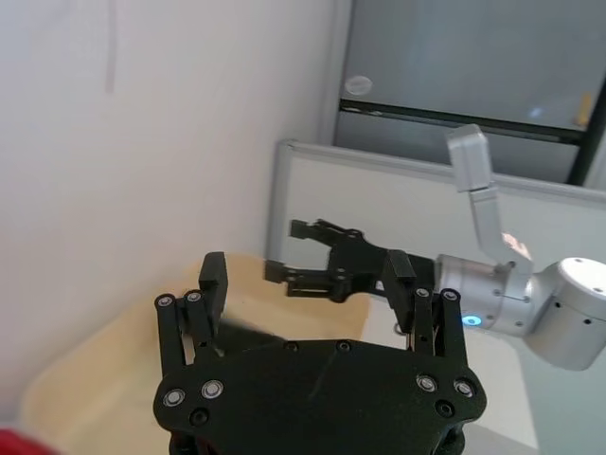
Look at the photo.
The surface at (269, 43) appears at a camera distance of 69.4 centimeters.
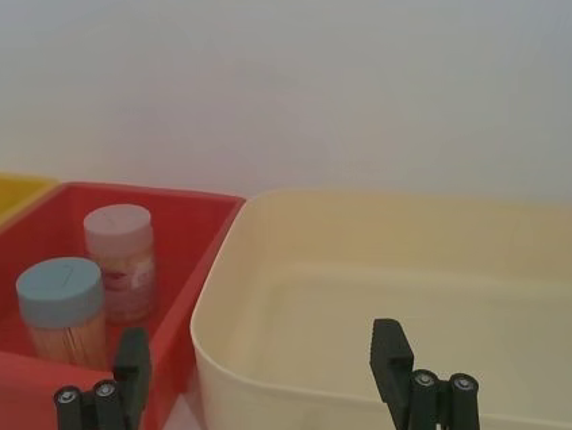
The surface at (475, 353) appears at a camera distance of 39.5 centimeters.
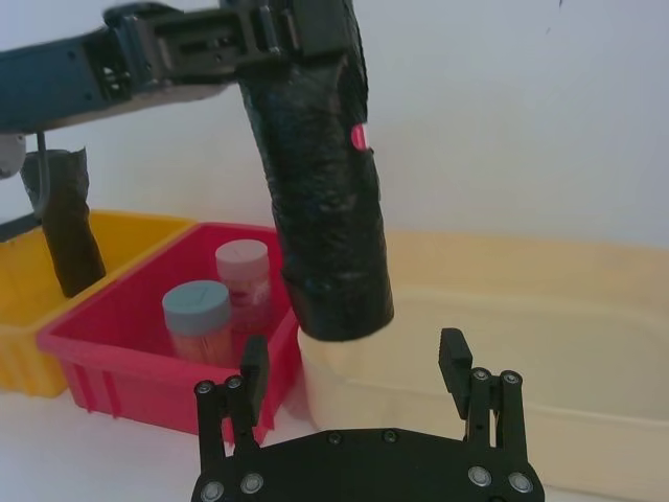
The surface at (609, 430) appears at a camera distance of 21.4 centimeters.
